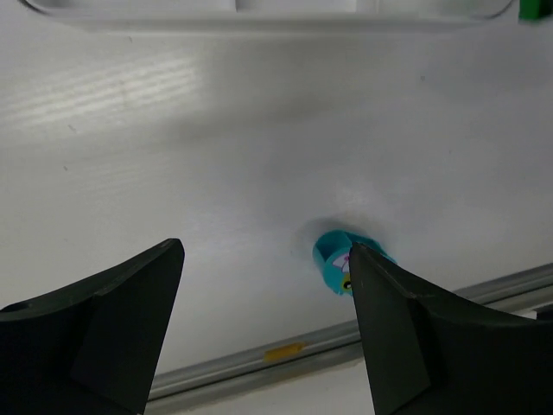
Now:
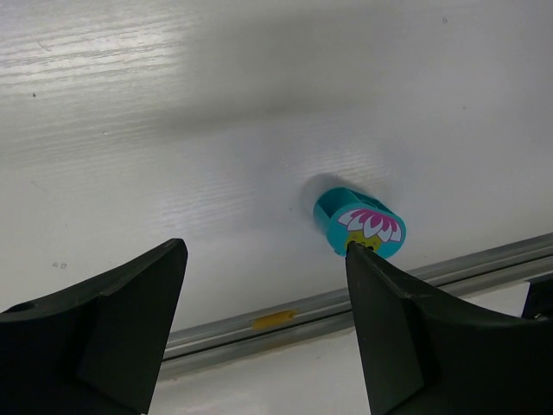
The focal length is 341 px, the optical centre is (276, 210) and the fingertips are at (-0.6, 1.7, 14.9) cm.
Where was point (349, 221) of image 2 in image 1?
[343, 263]
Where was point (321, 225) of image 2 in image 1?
[319, 266]
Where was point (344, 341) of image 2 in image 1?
[351, 372]
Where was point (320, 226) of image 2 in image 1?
[318, 267]
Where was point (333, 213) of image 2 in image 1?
[328, 257]
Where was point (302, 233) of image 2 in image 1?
[303, 273]
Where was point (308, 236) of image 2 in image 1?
[307, 276]
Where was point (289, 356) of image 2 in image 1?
[299, 387]
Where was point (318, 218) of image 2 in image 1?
[316, 259]
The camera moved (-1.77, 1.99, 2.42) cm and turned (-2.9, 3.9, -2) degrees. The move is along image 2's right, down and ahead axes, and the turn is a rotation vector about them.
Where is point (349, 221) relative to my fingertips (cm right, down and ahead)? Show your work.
Same point in image 1: (343, 263)
Lens distortion: small
Without the rotation = (343, 263) rotated by (2.9, -3.9, 2) degrees = (317, 247)
Shift in x = 317 - 349 = -32 px
Pixels from centre = 317 - 276 = 41 px
Depth = (focal length * move right - pixels from centre * move ahead) / shift = (341 * (-1.77) - 41 * 2.42) / (-32) = (-603.57 - 99.22) / (-32) = -702.79 / (-32) = 22.0 cm
Right of the camera = (x - centre x) * depth / focal length = (349 - 276) * 22.0 / 341 = 4.7 cm
Down from the camera = (y - centre y) * depth / focal length = (221 - 210) * 22.0 / 341 = 0.7 cm
Offset = (right, down, depth) - fingertips = (4.7, 0.7, 22.0) - (-0.6, 1.7, 14.9) = (5.3, -1.0, 7.1) cm
Between the fingers? no
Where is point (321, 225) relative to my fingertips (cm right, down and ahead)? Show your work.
Same point in image 1: (319, 266)
Lens distortion: small
Without the rotation = (319, 266) rotated by (2.9, -3.9, 2) degrees = (294, 249)
Shift in x = 294 - 321 = -27 px
Pixels from centre = 294 - 276 = 18 px
Depth = (focal length * move right - pixels from centre * move ahead) / shift = (341 * (-1.77) - 18 * 2.42) / (-27) = (-603.57 - 43.56) / (-27) = -647.13 / (-27) = 24.0 cm
Right of the camera = (x - centre x) * depth / focal length = (321 - 276) * 24.0 / 341 = 3.2 cm
Down from the camera = (y - centre y) * depth / focal length = (225 - 210) * 24.0 / 341 = 1.1 cm
Offset = (right, down, depth) - fingertips = (3.2, 1.1, 24.0) - (-0.6, 1.7, 14.9) = (3.8, -0.6, 9.1) cm
Between the fingers? no
